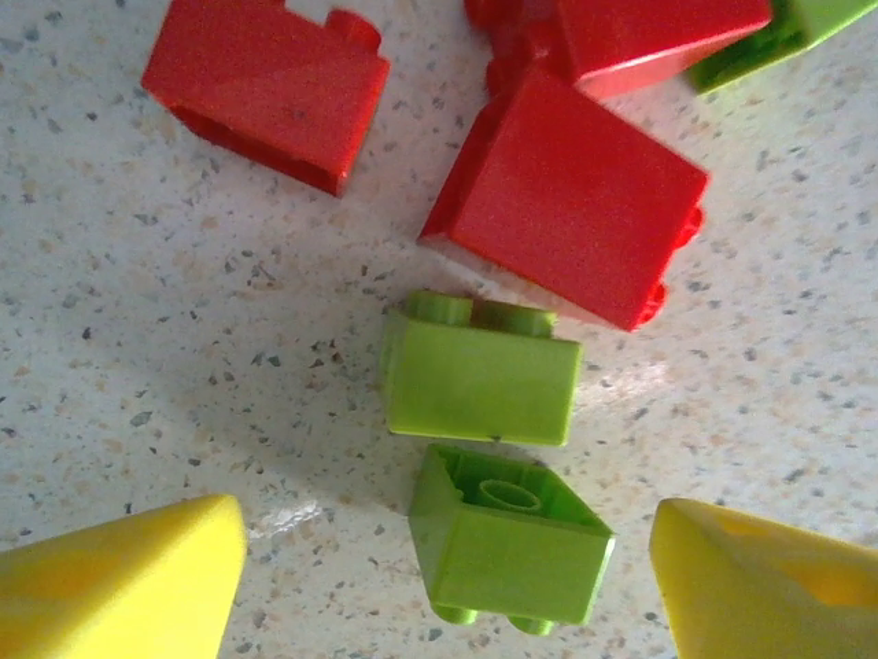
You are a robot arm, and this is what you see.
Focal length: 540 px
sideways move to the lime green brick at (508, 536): Right by 11 millimeters.
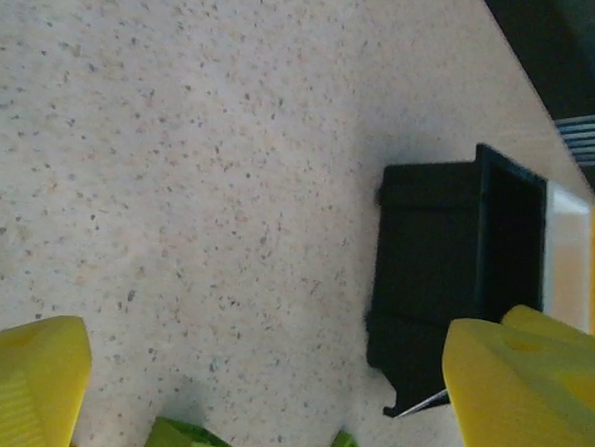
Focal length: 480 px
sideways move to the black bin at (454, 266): Right by 118 millimeters.
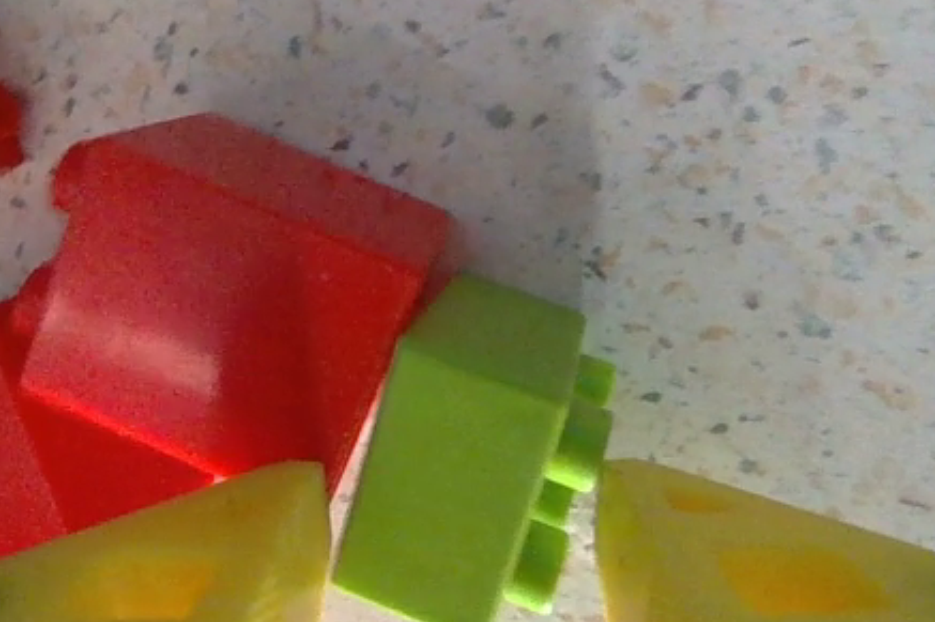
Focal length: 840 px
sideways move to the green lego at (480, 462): Right by 2 millimeters.
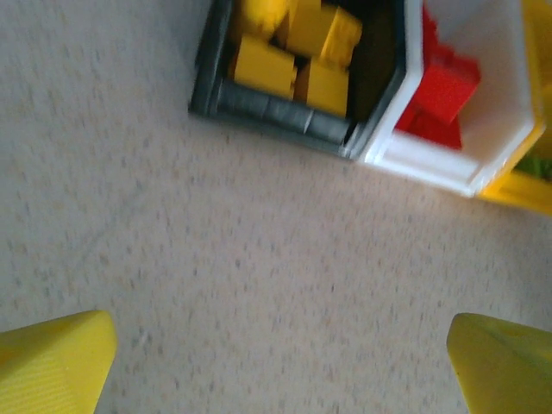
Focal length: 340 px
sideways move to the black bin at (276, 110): Left by 4 millimeters.
